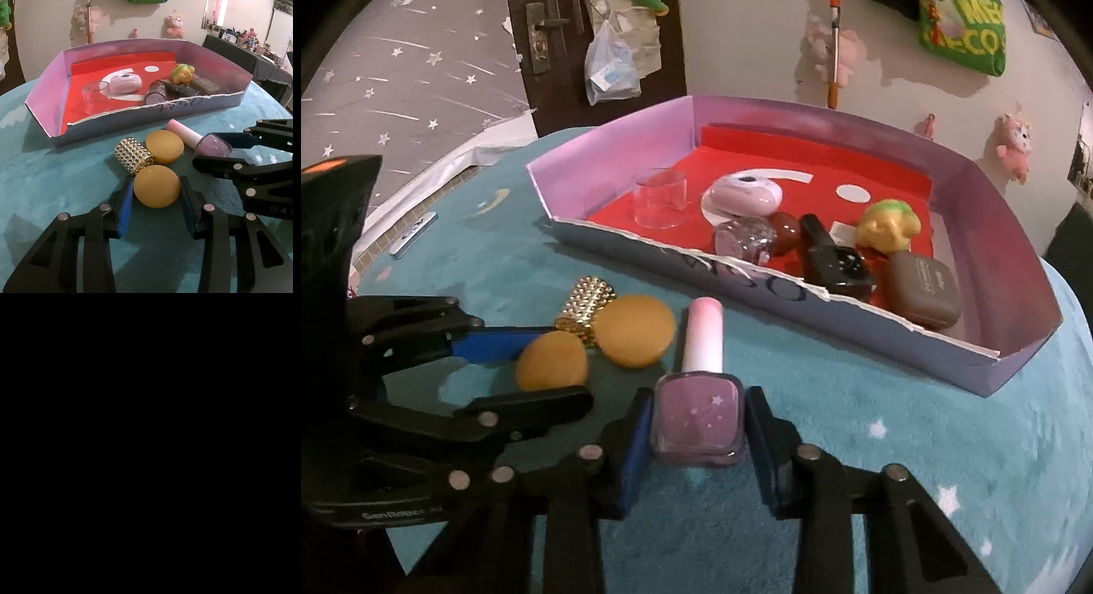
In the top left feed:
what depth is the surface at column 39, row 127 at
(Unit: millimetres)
167 mm
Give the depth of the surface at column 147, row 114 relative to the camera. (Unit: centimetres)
15.1 cm
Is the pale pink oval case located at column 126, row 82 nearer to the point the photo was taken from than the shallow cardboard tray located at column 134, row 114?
no
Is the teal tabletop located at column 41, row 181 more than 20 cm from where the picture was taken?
no
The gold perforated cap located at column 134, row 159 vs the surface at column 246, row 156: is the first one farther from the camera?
no
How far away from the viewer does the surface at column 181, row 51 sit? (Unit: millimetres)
315 mm
